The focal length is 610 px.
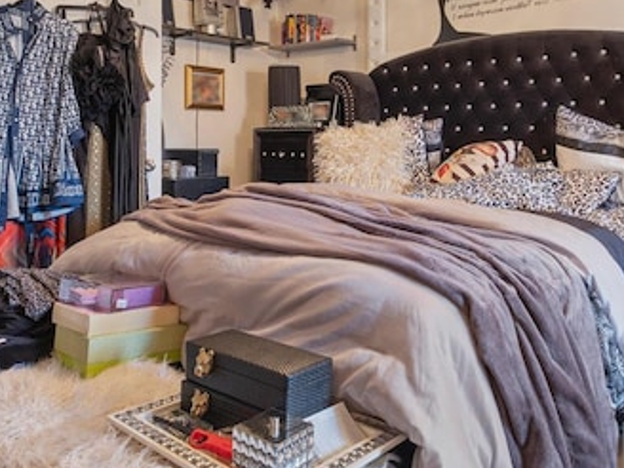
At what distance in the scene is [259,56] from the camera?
4542 millimetres

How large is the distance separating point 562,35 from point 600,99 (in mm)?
432

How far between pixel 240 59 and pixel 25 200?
2.01 meters

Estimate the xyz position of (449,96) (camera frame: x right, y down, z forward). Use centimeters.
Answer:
(85, -86, 365)

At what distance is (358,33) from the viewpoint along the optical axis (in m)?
4.17

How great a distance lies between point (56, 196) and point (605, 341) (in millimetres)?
2537

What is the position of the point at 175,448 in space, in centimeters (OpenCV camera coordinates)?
(-25, 39, 117)

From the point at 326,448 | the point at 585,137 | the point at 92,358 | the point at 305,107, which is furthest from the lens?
the point at 305,107

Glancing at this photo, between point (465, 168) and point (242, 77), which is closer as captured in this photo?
point (465, 168)

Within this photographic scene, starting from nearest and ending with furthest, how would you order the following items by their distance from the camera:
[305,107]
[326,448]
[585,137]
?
[326,448] → [585,137] → [305,107]

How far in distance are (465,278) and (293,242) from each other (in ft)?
1.55

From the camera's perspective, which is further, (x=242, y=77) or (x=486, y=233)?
(x=242, y=77)

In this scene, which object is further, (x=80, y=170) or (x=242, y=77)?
(x=242, y=77)

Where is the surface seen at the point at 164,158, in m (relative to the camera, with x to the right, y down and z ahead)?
(-0.97, -0.51, 3.99)

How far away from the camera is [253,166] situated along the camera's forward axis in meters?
4.58

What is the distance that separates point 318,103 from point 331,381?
3.01 metres

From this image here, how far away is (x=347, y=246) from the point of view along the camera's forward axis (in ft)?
5.06

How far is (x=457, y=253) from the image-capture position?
59.5 inches

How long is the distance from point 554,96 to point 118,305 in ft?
8.73

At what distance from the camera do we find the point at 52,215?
3.09m

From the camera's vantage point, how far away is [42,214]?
10.0 ft

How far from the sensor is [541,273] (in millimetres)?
1551

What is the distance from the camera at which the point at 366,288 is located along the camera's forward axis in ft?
4.37
